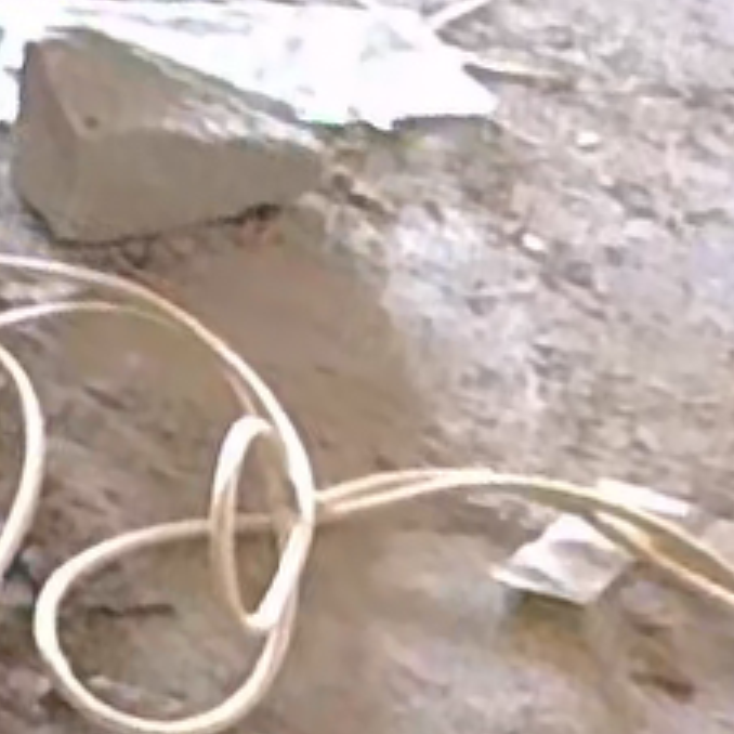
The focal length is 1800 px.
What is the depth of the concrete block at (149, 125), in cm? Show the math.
Edges: (20, 69), (313, 188)
Actual size ≈ 20.7 cm
Apparent size = √((313 - 20)² + (188 - 69)²) = 316 px
Depth = focal length · actual size / apparent size = 1800 · 20.7 / 316 = 117.9 cm
